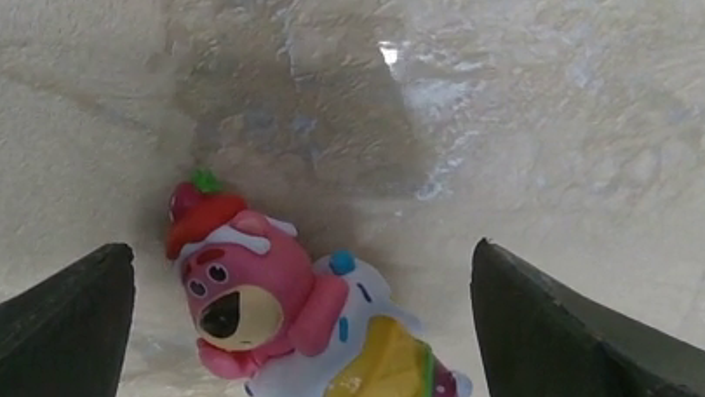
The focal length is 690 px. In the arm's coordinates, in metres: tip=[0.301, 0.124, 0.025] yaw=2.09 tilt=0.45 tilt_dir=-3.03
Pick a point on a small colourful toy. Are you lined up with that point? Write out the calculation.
Small colourful toy: at (321, 347)
Where the gripper would land: (299, 253)
Gap right in the image ≈ 0.001 m
Gap up in the image ≈ -0.010 m
Image right, in the arm's axes = (cos(yaw), sin(yaw)) = (cos(2.09), sin(2.09)) = (-0.496, 0.868)
Image up, in the arm's axes = (-sin(yaw), cos(yaw)) = (-0.868, -0.496)
Move = gap right × image right + gap up × image up = 0.001 × (-0.496, 0.868) + (-0.010) × (-0.868, -0.496) = (0.008, 0.006) m
Goal = tip + move = (0.301, 0.124) + (0.008, 0.006) = (0.309, 0.130) m
Distance to move = √(0.008² + 0.006²) = 0.010 m
Lined up (within 0.02 m)? 0.010 < 0.02, so yes
